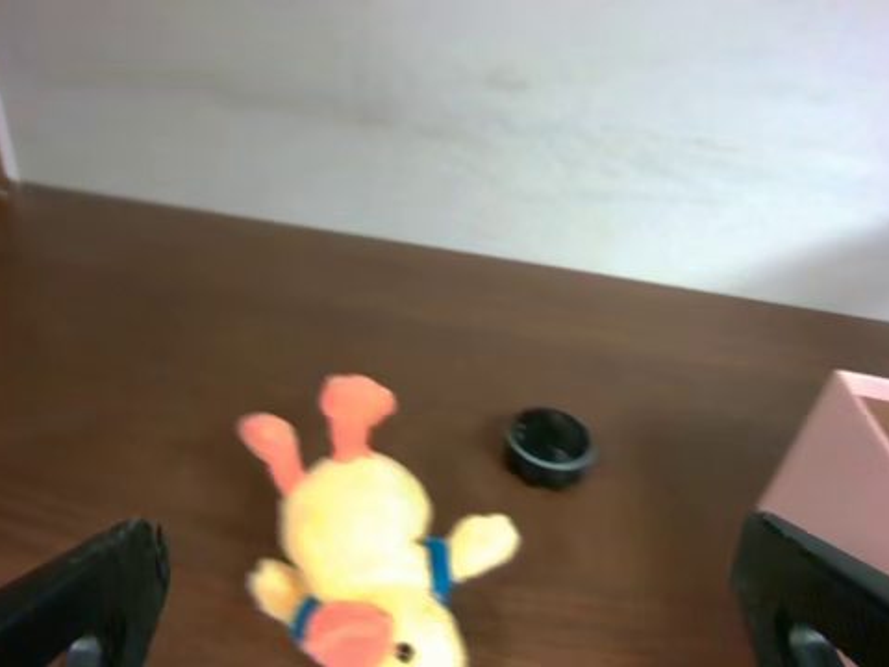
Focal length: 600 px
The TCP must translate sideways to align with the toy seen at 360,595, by 0.037 m to the left.
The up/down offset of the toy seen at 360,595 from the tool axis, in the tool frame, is 0.124 m down.
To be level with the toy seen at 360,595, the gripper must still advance 0.096 m.
